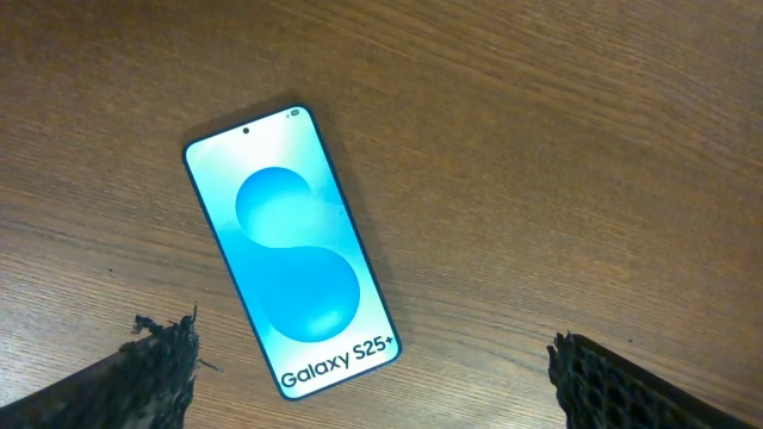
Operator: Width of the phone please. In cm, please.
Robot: 7.5 cm
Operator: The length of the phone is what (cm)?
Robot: 15.7 cm
